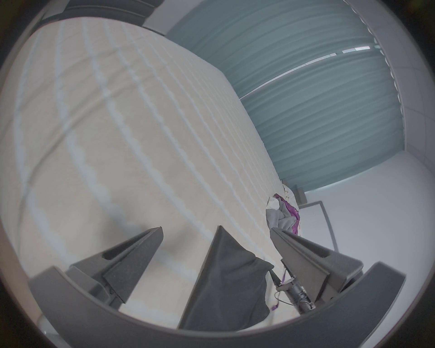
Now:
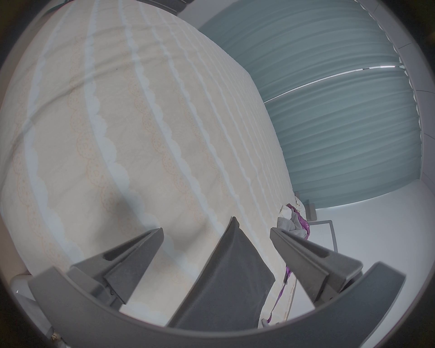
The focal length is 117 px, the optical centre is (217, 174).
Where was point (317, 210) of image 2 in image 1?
[306, 193]
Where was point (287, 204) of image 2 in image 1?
[274, 195]
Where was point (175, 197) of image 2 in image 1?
[165, 217]
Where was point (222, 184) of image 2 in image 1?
[205, 195]
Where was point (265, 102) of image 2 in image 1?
[241, 98]
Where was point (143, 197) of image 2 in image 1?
[140, 225]
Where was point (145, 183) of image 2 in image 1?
[139, 213]
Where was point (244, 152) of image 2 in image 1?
[222, 158]
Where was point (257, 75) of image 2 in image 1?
[231, 71]
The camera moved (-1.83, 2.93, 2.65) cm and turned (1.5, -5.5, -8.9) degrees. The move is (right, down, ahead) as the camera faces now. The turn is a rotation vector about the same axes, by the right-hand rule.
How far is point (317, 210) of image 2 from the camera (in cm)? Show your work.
Match in image 1: (306, 193)
Lens distortion: too large to triangulate
Depth by eye ≈ 139.7 cm
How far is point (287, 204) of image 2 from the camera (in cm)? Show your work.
Match in image 1: (274, 195)
Lens distortion: too large to triangulate
Depth by eye ≈ 68.0 cm
